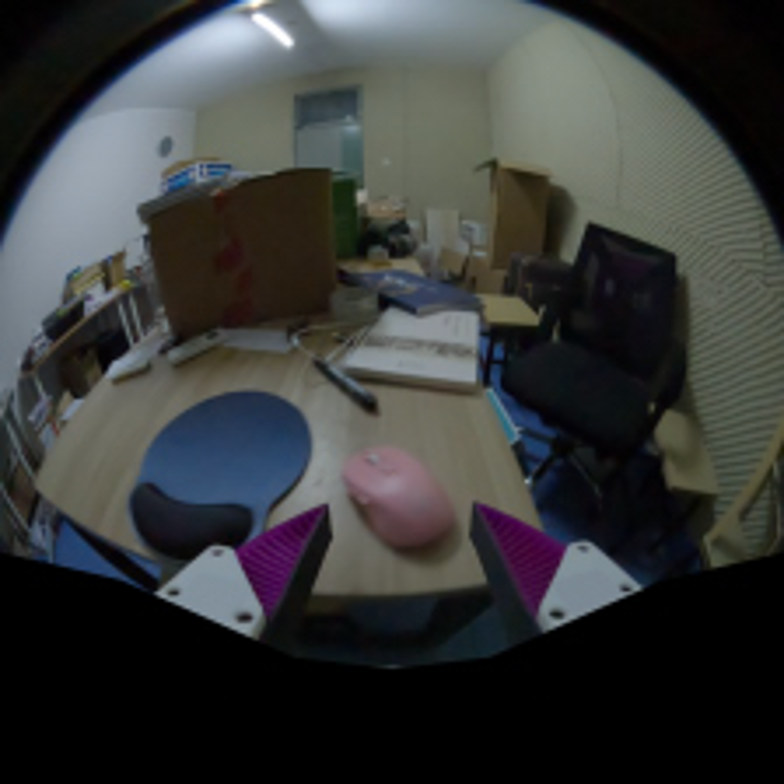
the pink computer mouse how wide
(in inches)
about 2.3 in
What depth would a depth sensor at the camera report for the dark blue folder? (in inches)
about 24.1 in
